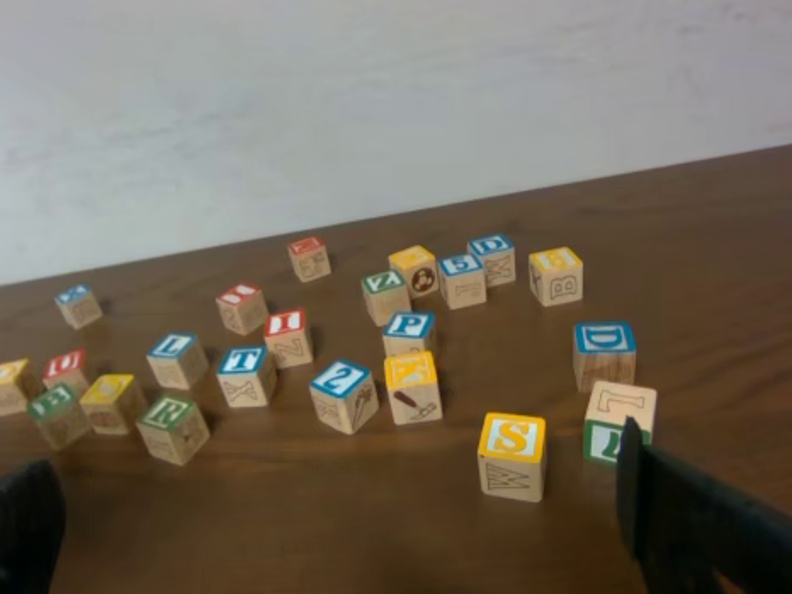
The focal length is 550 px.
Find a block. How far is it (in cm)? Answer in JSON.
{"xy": [514, 433], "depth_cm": 27.8}
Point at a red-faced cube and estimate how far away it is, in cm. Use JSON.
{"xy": [288, 337], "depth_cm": 40.2}
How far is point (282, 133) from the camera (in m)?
0.579
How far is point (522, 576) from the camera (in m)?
0.247
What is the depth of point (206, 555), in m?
0.291
